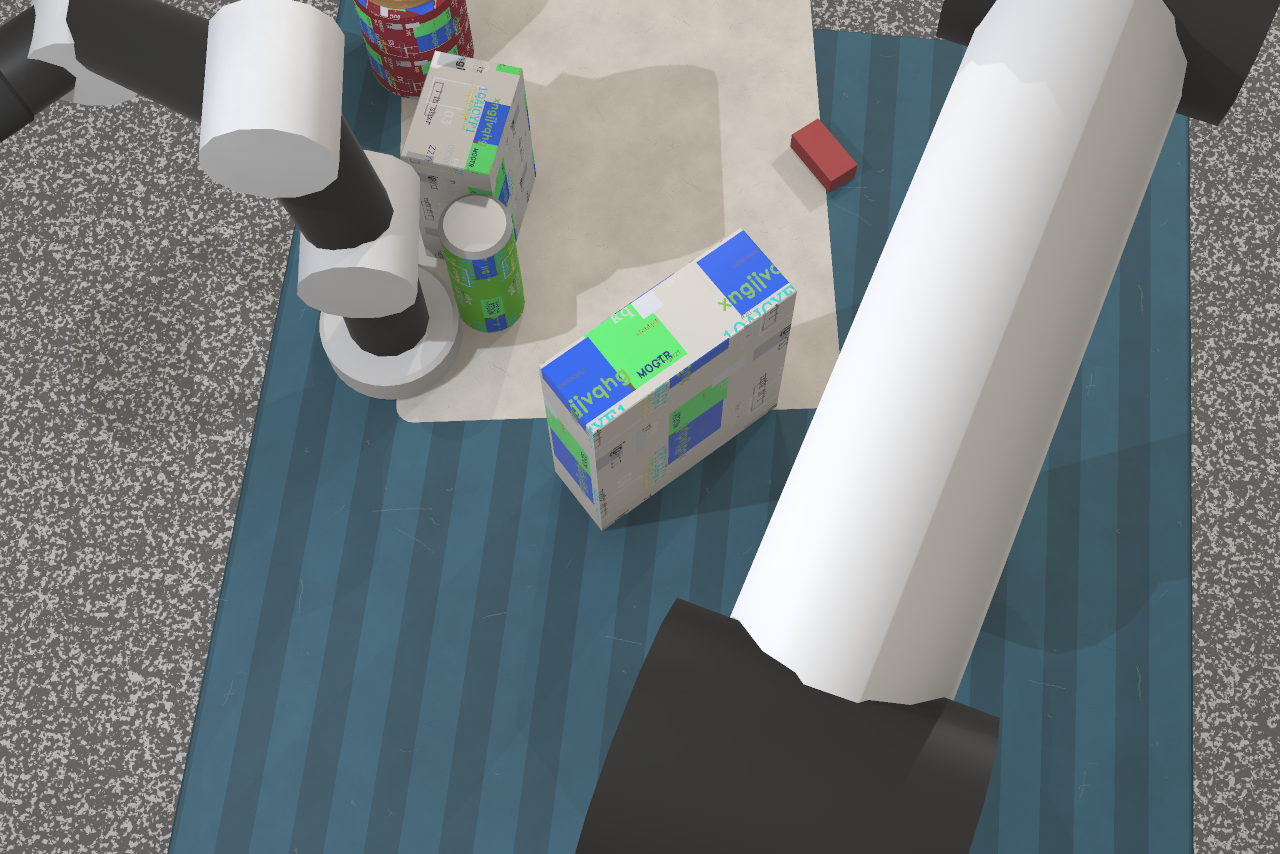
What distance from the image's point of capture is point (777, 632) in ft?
1.934

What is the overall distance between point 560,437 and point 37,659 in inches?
46.33

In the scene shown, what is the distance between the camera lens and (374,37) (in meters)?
1.347

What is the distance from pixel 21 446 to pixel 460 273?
1.181m

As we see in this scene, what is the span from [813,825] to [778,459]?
2.505 feet

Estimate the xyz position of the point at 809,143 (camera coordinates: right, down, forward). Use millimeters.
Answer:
(135, -226, 1383)

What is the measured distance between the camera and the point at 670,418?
3.856 ft

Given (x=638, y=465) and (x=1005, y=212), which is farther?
(x=638, y=465)

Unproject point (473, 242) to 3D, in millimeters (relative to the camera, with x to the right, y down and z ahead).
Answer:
(-118, -130, 1225)

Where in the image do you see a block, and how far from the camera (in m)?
[823, 155], 1.379 m

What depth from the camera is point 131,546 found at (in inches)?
85.46

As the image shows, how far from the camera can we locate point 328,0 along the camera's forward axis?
8.073 feet

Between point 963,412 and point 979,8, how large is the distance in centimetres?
17.7

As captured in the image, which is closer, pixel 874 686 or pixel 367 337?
pixel 874 686

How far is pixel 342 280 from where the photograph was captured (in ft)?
3.774

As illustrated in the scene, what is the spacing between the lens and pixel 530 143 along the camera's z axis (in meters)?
1.342

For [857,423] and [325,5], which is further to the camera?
[325,5]

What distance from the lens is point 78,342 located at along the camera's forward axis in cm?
227.2
